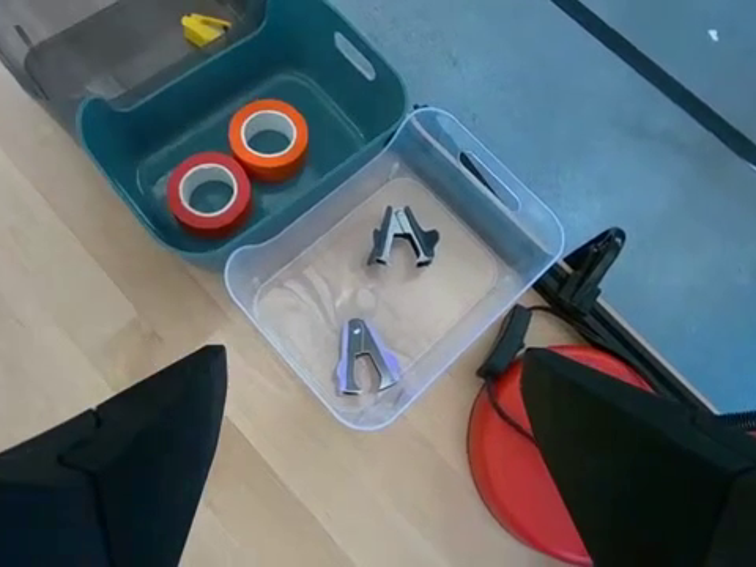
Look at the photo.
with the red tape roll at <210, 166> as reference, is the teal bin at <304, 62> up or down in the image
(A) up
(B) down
(A) up
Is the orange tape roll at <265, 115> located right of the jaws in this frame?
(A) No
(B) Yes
(A) No
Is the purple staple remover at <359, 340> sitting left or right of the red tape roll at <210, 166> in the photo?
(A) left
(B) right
(B) right
